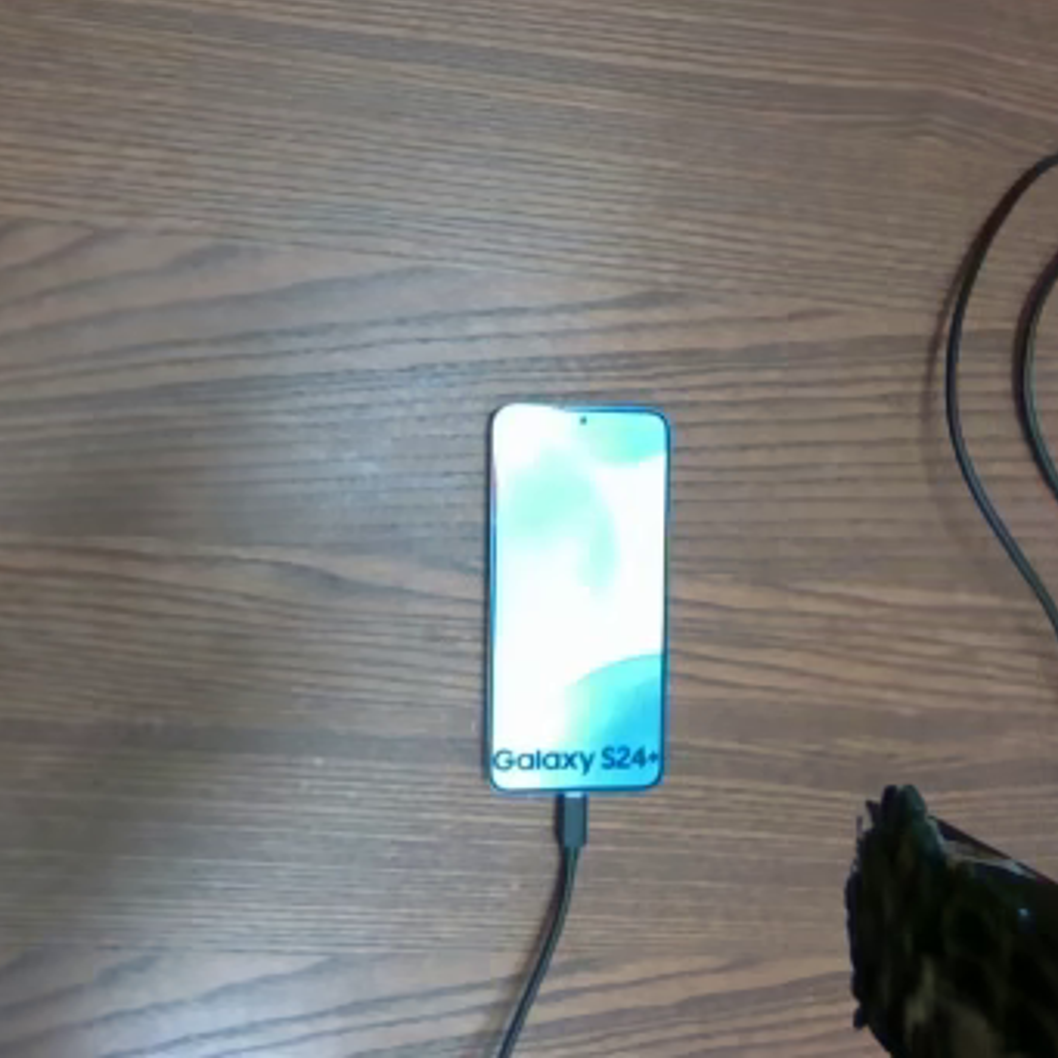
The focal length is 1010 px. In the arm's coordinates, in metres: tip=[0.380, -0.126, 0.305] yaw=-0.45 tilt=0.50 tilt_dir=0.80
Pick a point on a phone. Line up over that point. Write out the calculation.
Phone: pixel (572, 454)
Where the gripper would land: (258, 597)
Gap right in the picture ≈ 0.127 m
Gap up in the picture ≈ 0.059 m
Picture right, in the arm's axes = (cos(yaw), sin(yaw)) = (cos(-0.45), sin(-0.45)) = (0.900, -0.435)
Picture up, in the arm's axes = (-sin(yaw), cos(yaw)) = (0.435, 0.900)
Move = gap right × picture right + gap up × picture up = 0.127 × (0.900, -0.435) + 0.059 × (0.435, 0.900) = (0.140, -0.002) m
Goal = tip + move = (0.380, -0.126) + (0.140, -0.002) = (0.520, -0.128) m
Distance to move = √(0.140² + (-0.002)²) = 0.140 m
Lined up before moving (within 0.02 m)? 0.140 ≥ 0.02, so no
